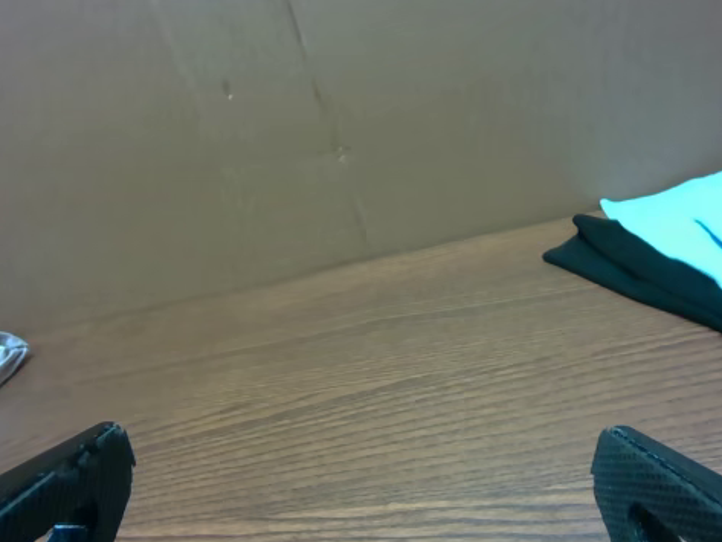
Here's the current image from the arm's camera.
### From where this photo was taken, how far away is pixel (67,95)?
58.9 cm

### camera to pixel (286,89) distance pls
56.7 cm

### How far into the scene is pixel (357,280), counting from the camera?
61.5 cm

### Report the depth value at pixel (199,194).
63.4 cm

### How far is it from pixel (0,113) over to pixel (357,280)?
48.8 cm

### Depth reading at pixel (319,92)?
56.7 cm

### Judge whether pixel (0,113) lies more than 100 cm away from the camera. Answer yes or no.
no

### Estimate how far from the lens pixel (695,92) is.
53.4 cm

